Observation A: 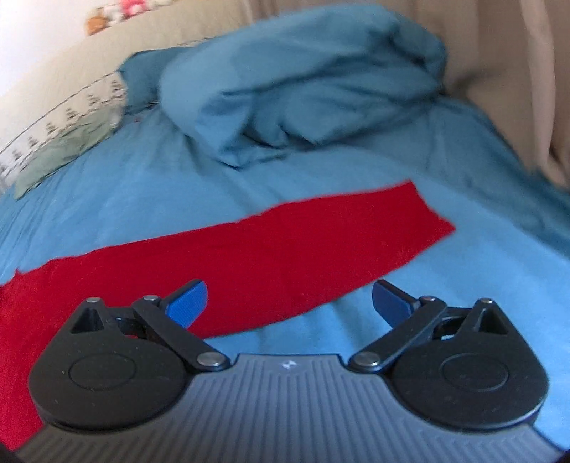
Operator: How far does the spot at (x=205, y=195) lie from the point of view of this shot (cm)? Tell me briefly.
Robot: 27 centimeters, roughly.
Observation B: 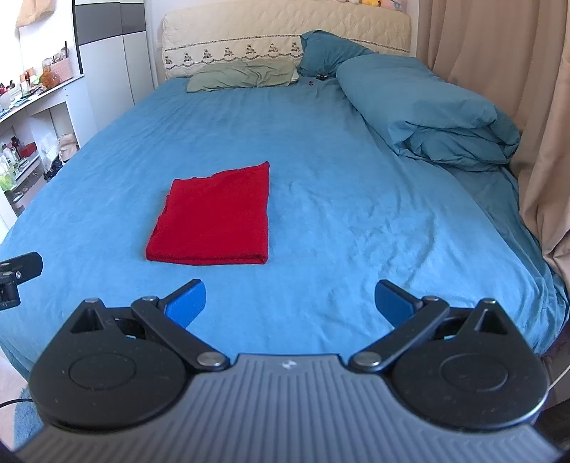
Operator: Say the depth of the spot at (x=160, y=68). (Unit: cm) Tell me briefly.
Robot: About 157 centimeters from the camera.
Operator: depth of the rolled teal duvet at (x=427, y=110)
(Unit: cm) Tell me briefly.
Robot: It's roughly 63 centimeters from the lens.
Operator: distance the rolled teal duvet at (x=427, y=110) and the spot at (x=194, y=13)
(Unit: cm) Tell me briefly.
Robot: Approximately 167 centimeters.
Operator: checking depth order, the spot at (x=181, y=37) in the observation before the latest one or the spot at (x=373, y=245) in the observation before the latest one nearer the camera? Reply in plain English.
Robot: The spot at (x=373, y=245) in the observation before the latest one.
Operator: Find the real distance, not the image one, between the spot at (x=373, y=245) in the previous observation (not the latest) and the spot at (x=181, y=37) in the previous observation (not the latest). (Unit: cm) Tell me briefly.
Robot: That's roughly 144 centimeters.
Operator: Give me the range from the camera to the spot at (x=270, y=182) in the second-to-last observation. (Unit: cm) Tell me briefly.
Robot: The depth is 27 centimeters.
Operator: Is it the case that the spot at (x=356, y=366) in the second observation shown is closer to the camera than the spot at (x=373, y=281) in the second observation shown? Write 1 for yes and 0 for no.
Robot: 1
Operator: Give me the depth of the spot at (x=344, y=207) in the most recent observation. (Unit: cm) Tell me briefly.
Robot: Somewhere near 55 centimeters.
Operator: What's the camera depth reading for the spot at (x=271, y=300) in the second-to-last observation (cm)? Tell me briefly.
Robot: It's roughly 16 centimeters from the lens.
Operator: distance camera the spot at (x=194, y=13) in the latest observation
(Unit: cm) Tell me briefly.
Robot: I'd estimate 129 centimeters.
